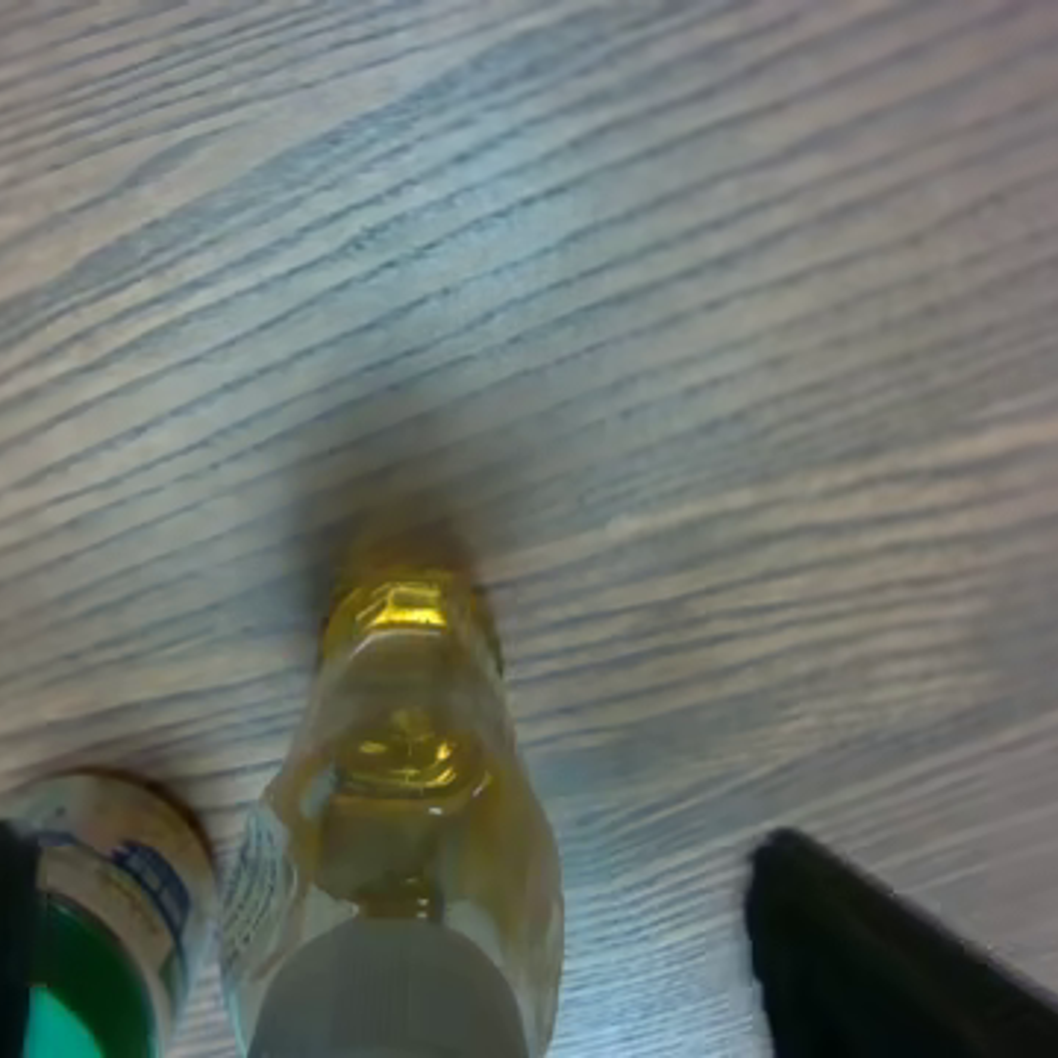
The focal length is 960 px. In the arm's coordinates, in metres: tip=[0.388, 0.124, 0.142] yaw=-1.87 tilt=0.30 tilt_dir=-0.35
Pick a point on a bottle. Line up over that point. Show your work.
Bottle: at (395, 883)
Where the gripper would land: (410, 794)
Gap right in the picture: about -0.001 m
Gap up in the picture: about -0.006 m
Picture right, in the arm's axes = (cos(yaw), sin(yaw)) = (cos(-1.87), sin(-1.87)) = (-0.295, -0.956)
Picture up, in the arm's axes = (-sin(yaw), cos(yaw)) = (0.956, -0.295)
Move = gap right * picture right + gap up * picture up = -0.001 * (-0.295, -0.956) + (-0.006) * (0.956, -0.295) = (-0.005, 0.003) m
Target = tip + move = (0.388, 0.124) + (-0.005, 0.003) = (0.383, 0.127) m
Distance to move = sqrt((-0.005)^2 + 0.003^2) = 0.006 m
Lined up already (within 0.02 m)? 0.006 < 0.02, so yes
